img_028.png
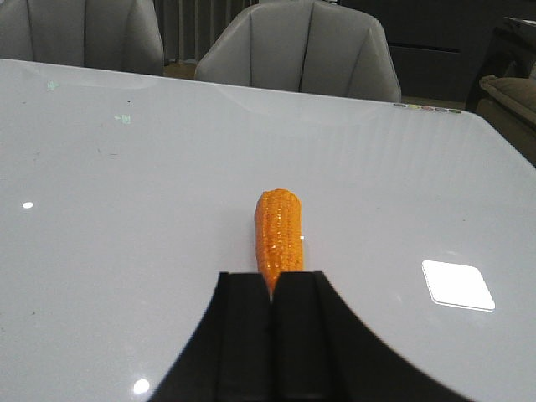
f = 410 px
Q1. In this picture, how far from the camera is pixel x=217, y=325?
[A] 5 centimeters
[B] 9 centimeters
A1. [B]

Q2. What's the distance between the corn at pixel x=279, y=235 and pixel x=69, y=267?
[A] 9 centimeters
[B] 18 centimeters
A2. [B]

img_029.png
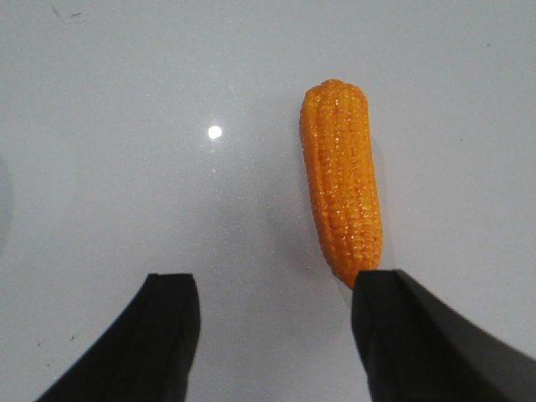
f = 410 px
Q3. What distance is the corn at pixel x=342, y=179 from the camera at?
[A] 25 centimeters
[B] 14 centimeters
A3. [A]

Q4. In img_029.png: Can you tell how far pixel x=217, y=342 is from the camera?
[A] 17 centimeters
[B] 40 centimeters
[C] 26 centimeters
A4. [C]

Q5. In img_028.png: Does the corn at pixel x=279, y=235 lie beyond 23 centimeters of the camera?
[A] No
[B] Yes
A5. [B]

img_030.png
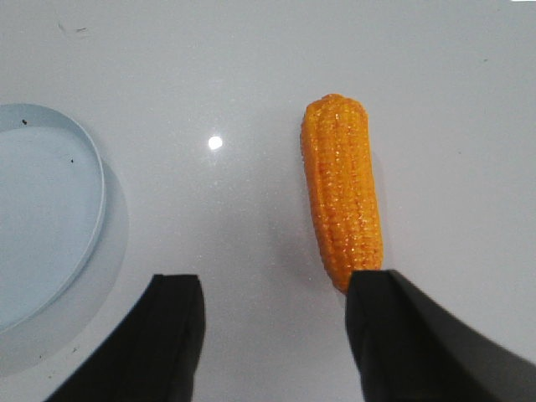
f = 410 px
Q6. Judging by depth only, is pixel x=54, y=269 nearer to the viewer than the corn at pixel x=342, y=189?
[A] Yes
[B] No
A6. [B]

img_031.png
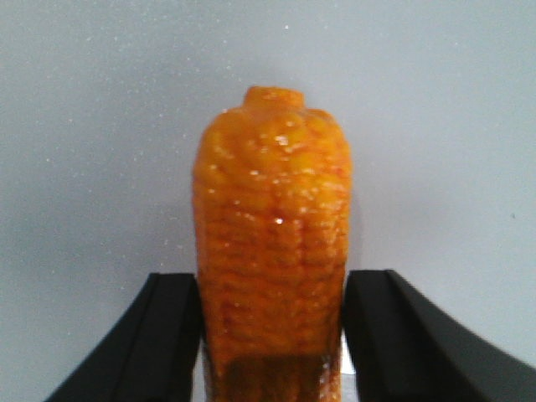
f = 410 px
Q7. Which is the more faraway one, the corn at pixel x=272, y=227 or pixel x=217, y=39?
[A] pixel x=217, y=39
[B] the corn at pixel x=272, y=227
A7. [A]

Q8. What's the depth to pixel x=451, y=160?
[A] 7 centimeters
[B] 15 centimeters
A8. [B]

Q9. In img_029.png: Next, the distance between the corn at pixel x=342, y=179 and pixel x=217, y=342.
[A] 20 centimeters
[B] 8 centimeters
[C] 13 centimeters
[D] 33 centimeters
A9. [C]

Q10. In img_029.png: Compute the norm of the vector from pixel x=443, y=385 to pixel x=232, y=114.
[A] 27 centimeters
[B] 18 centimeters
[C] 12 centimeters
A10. [A]

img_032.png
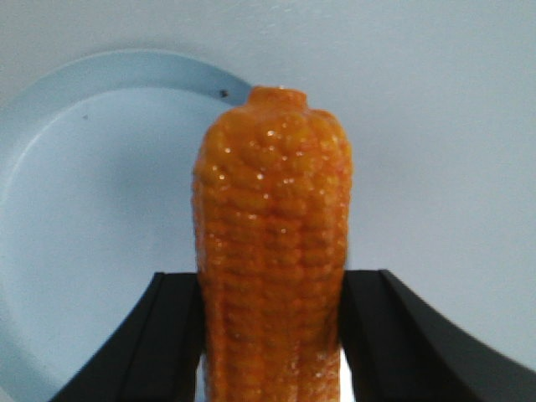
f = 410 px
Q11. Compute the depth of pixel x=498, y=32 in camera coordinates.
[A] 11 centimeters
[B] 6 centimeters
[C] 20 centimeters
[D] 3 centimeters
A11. [C]

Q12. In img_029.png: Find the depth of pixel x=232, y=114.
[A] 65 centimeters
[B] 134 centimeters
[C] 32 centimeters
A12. [C]

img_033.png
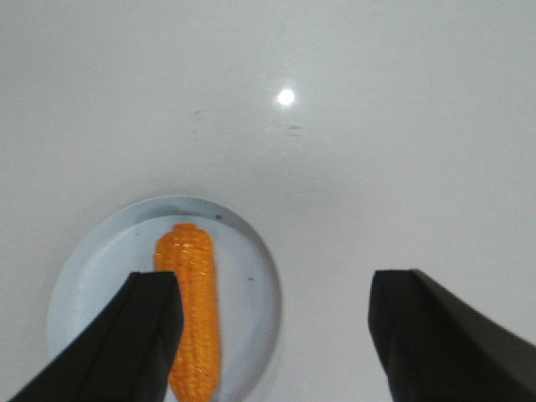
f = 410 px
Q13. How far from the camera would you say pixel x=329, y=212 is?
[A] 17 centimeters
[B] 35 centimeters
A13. [B]

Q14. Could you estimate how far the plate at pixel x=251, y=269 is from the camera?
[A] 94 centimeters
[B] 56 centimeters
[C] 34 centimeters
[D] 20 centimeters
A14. [C]

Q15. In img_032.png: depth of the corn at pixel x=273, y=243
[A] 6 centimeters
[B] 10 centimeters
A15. [B]

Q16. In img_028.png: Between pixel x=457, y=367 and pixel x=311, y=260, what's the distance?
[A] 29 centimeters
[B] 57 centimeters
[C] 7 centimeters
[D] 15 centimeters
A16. [D]

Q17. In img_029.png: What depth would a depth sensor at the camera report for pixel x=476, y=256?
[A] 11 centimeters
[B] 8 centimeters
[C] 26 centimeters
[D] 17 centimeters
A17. [C]

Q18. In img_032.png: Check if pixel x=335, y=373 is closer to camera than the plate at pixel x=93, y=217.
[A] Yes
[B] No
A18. [A]

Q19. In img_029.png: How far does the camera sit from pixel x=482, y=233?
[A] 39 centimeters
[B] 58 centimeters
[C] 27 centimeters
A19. [C]

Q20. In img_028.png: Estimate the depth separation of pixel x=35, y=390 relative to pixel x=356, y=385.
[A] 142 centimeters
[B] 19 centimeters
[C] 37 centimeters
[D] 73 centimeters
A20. [B]

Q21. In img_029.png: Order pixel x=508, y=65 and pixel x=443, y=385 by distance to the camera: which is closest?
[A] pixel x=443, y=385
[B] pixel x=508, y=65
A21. [A]

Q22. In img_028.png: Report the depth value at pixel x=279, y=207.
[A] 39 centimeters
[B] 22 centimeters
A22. [A]

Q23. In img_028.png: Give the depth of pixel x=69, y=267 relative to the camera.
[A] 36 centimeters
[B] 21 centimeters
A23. [A]

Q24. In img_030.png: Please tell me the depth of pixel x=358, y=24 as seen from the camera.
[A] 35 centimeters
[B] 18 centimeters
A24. [A]

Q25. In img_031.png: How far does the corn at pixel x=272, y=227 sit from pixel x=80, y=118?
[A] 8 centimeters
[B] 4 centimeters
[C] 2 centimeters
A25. [A]

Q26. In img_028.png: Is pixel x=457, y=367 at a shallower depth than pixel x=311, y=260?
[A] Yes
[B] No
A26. [A]

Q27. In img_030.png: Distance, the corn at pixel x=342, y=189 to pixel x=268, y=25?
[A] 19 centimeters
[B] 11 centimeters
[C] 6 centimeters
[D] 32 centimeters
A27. [A]

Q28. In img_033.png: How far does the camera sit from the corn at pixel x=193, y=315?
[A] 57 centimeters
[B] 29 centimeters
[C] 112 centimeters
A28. [B]

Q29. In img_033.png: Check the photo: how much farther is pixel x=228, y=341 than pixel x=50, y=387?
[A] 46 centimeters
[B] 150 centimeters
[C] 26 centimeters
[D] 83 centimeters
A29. [C]

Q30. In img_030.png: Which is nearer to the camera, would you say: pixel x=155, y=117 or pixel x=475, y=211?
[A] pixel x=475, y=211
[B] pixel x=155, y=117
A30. [A]

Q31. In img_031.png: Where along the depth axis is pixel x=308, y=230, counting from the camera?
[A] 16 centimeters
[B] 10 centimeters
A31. [B]

